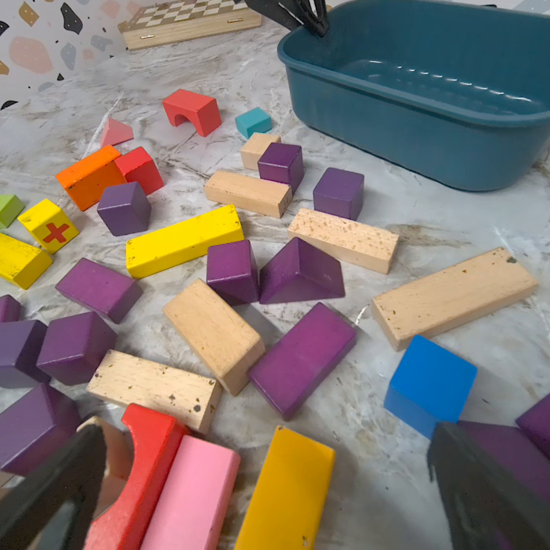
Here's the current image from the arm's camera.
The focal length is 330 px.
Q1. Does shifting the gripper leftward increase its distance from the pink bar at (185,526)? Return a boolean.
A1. false

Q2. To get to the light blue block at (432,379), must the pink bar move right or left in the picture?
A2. right

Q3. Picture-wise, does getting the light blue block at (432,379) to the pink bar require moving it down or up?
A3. down

